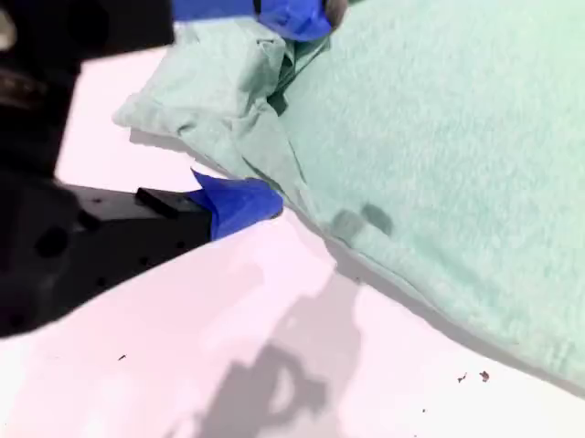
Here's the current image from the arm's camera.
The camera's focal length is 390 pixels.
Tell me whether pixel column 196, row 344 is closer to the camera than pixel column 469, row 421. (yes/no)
No.
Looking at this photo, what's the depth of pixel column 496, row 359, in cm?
13.1
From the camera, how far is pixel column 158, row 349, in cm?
19.3
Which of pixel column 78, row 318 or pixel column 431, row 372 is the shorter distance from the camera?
pixel column 431, row 372
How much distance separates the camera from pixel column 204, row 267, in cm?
19.7
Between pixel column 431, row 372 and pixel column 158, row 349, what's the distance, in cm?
12.9
